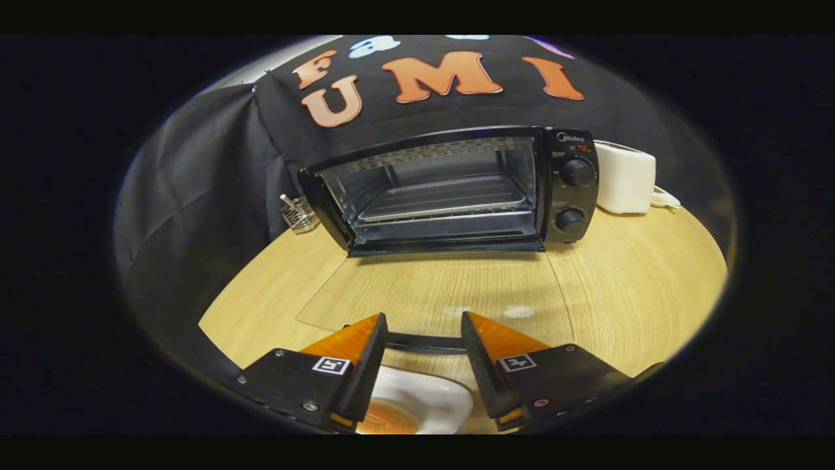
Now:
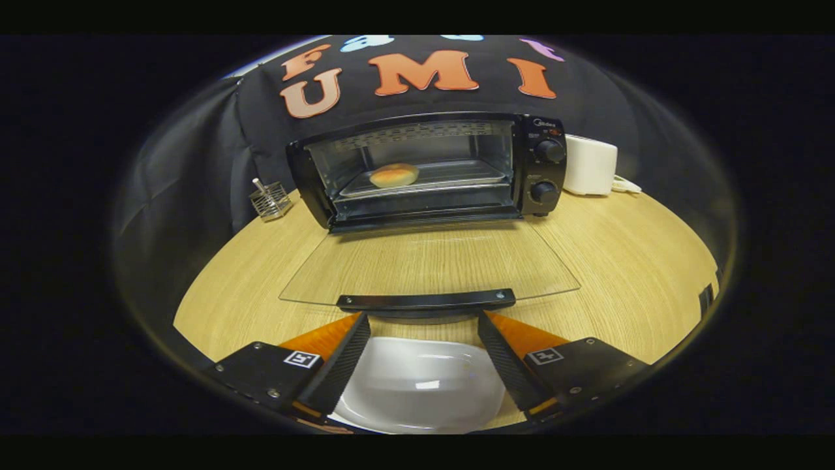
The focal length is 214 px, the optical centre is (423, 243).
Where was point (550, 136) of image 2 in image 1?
[579, 153]
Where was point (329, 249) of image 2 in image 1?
[348, 271]
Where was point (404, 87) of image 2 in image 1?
[425, 93]
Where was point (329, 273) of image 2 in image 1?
[345, 297]
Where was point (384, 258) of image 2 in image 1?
[398, 285]
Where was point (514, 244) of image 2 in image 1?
[530, 277]
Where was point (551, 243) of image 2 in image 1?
[571, 277]
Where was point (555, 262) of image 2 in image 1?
[572, 302]
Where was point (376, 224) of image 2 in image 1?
[393, 249]
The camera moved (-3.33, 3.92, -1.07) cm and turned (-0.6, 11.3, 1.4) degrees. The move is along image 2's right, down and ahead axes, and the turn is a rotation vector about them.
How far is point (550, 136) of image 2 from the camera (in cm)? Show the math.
In image 1: (579, 153)
Lens distortion: too large to triangulate
Depth ~ 19.0 cm
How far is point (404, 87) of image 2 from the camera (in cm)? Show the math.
In image 1: (425, 93)
Lens distortion: too large to triangulate
Depth ~ 50.9 cm
